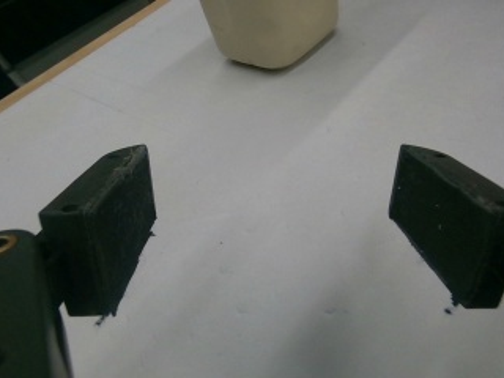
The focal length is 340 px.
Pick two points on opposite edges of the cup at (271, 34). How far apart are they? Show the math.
True size ≈ 8.7 cm
Edges: (213, 34), (328, 34)
Size in pixels = 328 − 213 = 115 px
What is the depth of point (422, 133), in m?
0.180
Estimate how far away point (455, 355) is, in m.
0.112
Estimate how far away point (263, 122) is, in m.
0.221
